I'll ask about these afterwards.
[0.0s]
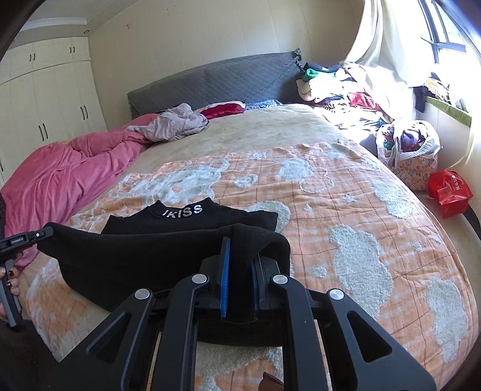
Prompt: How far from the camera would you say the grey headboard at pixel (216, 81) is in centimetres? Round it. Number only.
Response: 176

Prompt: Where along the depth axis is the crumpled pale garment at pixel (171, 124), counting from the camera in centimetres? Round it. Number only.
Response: 110

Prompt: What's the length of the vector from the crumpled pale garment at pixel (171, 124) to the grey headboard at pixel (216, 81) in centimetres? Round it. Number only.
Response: 105

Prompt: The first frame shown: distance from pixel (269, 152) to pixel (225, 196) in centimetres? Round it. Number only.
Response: 28

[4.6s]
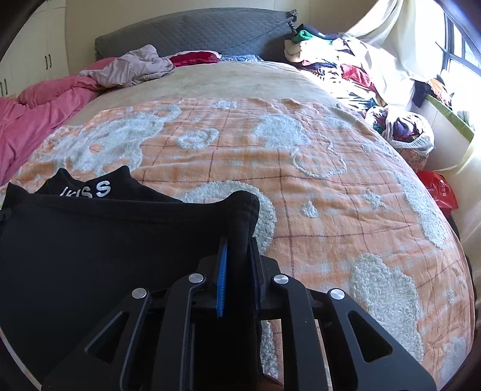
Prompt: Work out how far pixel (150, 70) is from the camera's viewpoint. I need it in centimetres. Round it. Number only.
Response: 75

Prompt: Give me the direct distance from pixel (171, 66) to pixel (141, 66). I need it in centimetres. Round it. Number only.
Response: 20

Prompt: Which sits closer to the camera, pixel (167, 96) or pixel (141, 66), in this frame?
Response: pixel (167, 96)

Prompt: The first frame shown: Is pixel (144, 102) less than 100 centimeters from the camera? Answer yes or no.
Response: No

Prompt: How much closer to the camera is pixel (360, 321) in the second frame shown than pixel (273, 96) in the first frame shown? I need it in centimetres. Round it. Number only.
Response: 171

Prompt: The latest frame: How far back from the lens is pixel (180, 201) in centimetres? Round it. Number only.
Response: 17

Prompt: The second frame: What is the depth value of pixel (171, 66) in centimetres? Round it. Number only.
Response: 85

